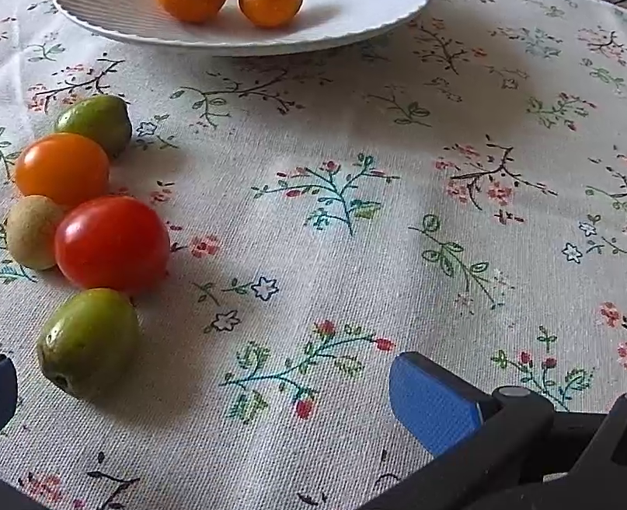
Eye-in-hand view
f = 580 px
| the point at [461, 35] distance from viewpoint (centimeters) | 33.0 |
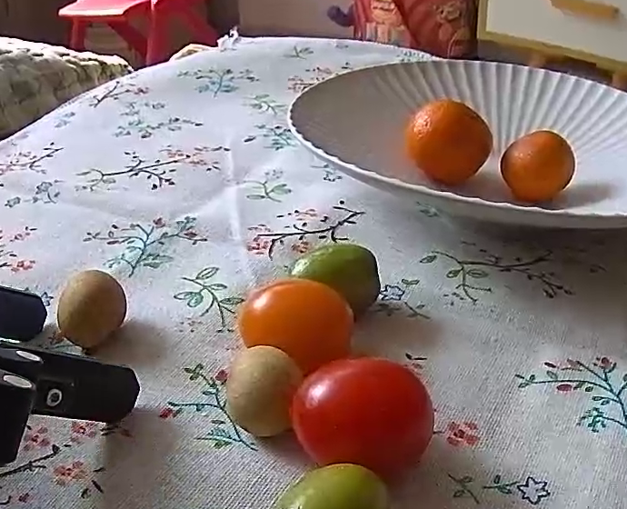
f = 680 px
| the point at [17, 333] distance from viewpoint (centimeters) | 21.7 |
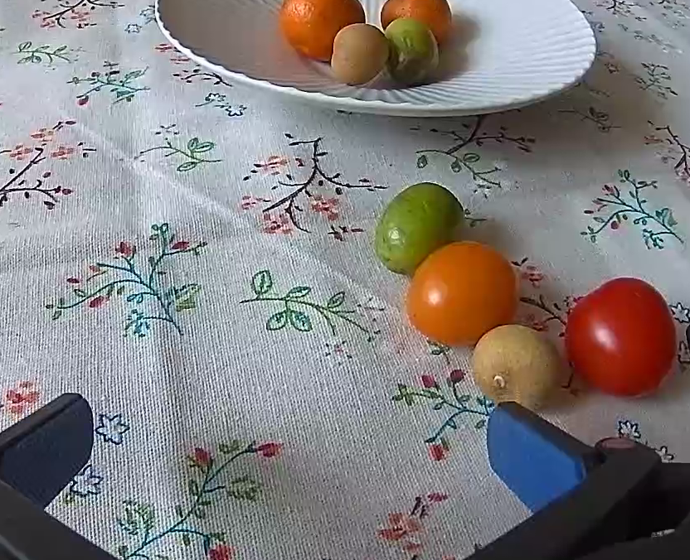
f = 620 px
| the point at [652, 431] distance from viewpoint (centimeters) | 17.4 |
